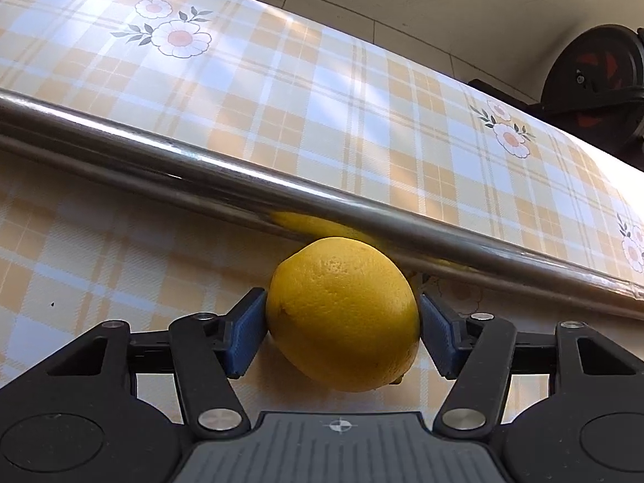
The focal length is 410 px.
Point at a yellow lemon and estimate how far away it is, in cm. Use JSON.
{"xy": [343, 317], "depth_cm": 12.4}
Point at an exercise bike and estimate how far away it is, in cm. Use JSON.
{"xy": [609, 85], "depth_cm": 96.4}
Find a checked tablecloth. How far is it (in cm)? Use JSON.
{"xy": [72, 268], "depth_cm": 14.5}
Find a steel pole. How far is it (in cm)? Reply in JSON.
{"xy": [238, 169], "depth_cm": 17.0}
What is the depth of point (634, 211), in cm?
37.9
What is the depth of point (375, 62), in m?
0.310
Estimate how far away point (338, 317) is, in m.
0.124
